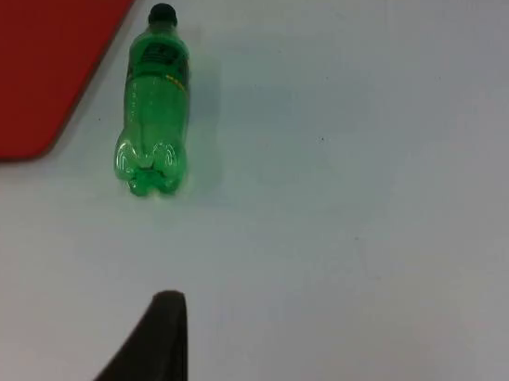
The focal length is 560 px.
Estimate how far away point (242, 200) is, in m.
0.49
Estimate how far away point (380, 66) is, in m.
0.59
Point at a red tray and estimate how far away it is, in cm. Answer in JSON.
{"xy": [17, 26], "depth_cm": 67.3}
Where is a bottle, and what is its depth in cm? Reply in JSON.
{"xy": [150, 160], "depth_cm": 46.0}
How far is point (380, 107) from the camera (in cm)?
55.1
